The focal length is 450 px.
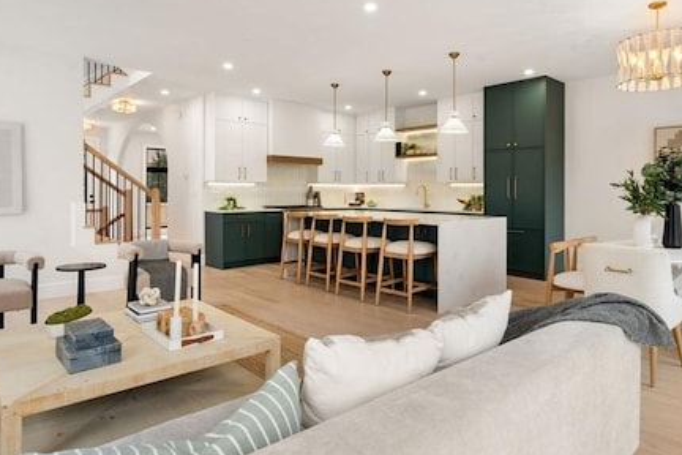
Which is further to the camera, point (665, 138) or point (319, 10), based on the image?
point (665, 138)

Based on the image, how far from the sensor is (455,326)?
1.47 meters

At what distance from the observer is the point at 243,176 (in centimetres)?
696

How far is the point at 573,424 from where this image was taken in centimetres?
134

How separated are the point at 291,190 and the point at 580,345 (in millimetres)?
6891

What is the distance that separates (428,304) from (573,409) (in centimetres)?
335

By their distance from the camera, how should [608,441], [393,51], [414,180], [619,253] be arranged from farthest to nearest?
[414,180] > [393,51] > [619,253] > [608,441]

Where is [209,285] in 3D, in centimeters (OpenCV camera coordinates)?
(-160, 68, 569)

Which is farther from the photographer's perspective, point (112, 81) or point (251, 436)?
point (112, 81)

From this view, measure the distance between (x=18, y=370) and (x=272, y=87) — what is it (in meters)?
5.02

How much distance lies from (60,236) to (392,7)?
4.21 meters

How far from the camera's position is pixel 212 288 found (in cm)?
551

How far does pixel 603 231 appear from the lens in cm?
566

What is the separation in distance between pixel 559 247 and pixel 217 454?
3307 millimetres

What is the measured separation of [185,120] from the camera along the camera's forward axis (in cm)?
727

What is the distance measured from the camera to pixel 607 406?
58.9 inches

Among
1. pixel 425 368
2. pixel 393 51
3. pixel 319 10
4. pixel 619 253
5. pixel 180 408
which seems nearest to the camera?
pixel 425 368

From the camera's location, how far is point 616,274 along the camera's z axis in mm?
2797

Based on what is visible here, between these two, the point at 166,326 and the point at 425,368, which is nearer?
the point at 425,368

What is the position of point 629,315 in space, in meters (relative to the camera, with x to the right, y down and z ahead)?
(1.09, 0.33, 1.66)

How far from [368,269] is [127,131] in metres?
6.98

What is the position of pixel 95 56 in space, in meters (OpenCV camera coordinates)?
(-2.63, -1.86, 4.84)

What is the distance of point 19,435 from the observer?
5.89 feet
